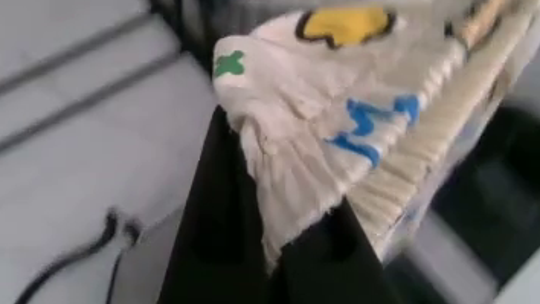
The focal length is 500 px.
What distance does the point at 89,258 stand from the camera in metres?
0.977

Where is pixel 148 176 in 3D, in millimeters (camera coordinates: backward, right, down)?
(-1074, -269, 55)

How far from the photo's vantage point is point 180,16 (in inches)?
45.37

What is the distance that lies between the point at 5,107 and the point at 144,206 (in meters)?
0.408

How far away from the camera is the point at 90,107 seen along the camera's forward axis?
3.651 ft

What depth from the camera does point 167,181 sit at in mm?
1077

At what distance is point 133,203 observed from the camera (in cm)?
104.3

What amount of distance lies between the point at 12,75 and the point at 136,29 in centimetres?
32.4

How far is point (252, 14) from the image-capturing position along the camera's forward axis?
3.116ft

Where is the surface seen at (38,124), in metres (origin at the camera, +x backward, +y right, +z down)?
(-1.069, -0.528, -0.061)

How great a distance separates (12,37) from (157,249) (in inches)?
29.76

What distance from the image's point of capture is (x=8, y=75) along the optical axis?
1113 millimetres

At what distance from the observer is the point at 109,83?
3.764ft

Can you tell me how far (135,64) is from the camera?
1178 mm

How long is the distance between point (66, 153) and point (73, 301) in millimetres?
320

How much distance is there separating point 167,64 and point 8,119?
395 millimetres

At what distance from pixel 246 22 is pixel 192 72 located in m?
0.276

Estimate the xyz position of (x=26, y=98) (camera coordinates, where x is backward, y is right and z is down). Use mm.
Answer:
(-1092, -571, -124)
